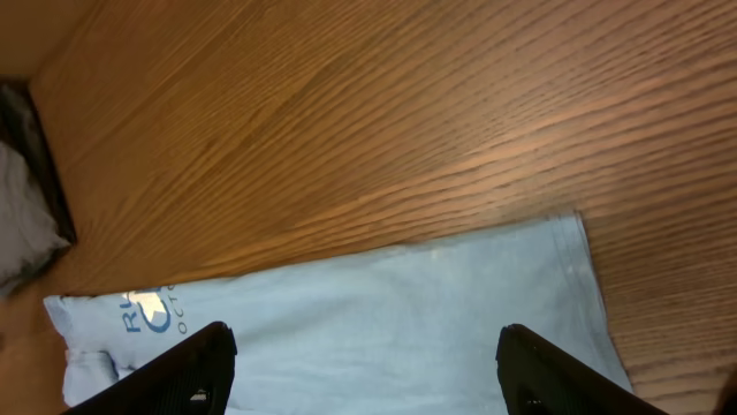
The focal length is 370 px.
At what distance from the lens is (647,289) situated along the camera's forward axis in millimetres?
227

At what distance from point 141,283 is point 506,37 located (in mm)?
488

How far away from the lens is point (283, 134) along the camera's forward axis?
1.153 ft

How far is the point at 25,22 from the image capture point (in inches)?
18.93

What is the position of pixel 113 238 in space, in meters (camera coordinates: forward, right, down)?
(0.496, -0.337, 0.043)

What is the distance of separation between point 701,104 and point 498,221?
13.1cm

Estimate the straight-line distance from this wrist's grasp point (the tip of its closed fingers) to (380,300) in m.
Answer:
0.220

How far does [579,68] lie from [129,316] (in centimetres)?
55.7

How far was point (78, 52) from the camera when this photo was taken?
1.677ft

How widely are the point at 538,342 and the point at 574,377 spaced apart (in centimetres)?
1.5

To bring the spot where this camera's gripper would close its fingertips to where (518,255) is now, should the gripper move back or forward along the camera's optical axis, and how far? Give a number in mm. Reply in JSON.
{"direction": "forward", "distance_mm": 164}

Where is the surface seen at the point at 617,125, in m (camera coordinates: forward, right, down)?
(0.230, 0.157, -0.050)

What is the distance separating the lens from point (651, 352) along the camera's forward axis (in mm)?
228

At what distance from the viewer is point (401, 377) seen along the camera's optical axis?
304 millimetres

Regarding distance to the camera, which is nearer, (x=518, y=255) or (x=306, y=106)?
(x=518, y=255)

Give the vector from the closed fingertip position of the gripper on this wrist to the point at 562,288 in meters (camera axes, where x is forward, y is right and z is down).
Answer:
(0.152, 0.131, 0.020)

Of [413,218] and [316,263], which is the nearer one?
[413,218]

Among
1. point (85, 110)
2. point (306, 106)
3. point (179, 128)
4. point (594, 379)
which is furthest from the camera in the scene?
point (85, 110)

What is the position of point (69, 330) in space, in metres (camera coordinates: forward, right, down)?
(0.543, -0.434, 0.182)

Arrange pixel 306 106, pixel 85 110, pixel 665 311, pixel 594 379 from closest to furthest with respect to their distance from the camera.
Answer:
pixel 594 379 < pixel 665 311 < pixel 306 106 < pixel 85 110

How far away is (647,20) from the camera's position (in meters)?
0.220

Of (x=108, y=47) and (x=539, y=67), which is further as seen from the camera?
(x=108, y=47)

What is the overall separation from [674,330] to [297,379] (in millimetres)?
297

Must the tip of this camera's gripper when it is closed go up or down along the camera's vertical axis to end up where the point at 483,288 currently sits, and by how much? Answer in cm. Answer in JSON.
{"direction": "down", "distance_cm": 2.5}

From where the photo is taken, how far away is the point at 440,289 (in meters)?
0.285

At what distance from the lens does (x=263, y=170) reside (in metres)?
0.366

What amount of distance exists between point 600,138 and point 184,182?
1.313ft
